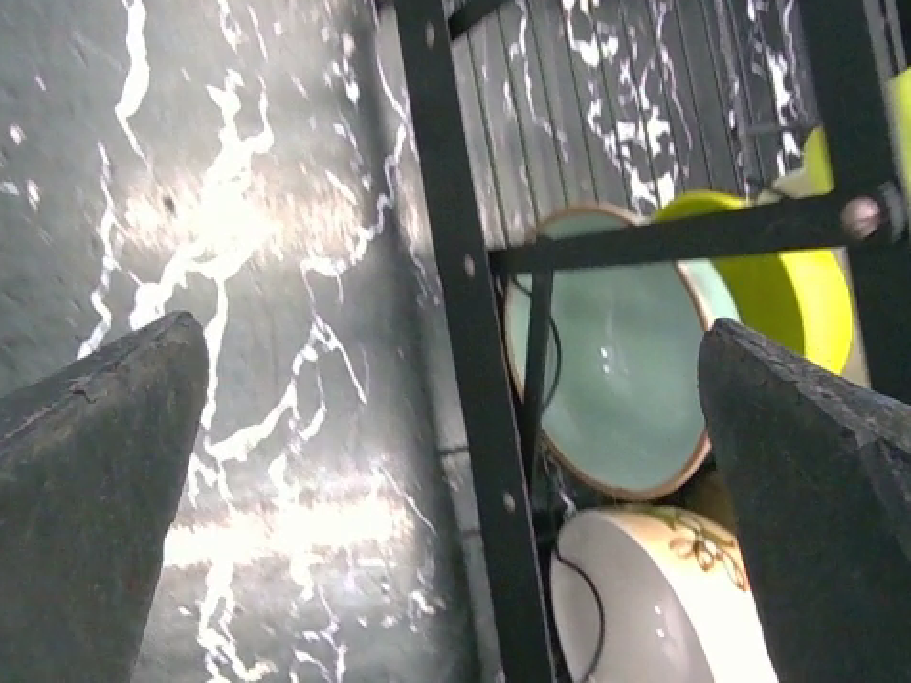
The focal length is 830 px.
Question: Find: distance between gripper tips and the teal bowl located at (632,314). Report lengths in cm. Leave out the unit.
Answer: 21.1

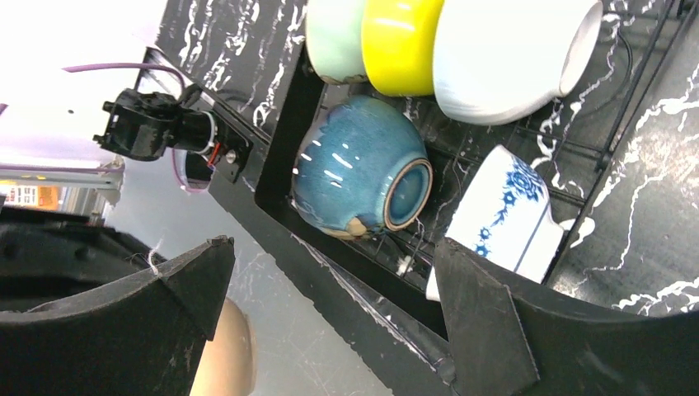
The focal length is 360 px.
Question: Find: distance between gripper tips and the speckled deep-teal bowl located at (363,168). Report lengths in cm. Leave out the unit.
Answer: 11.0

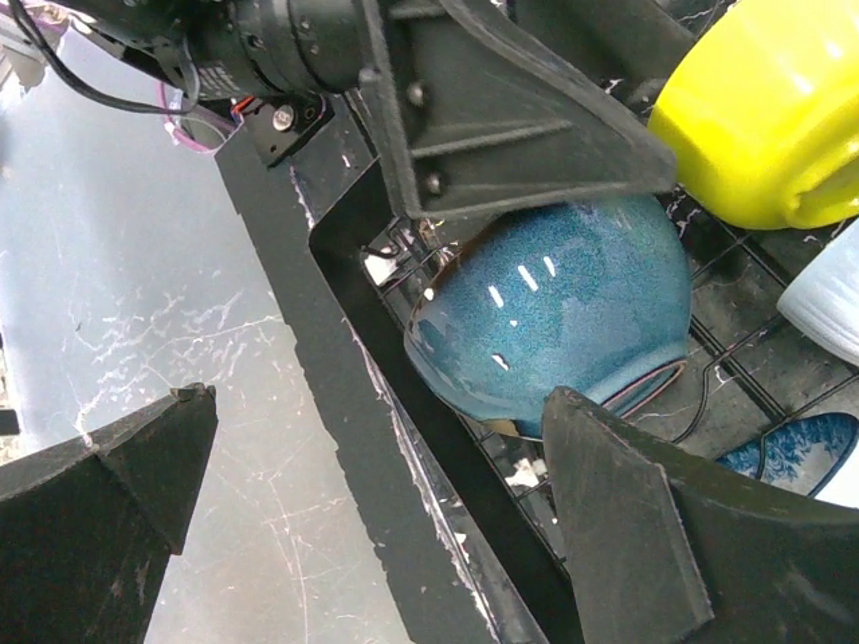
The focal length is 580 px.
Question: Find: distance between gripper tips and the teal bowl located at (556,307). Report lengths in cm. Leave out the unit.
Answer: 7.8

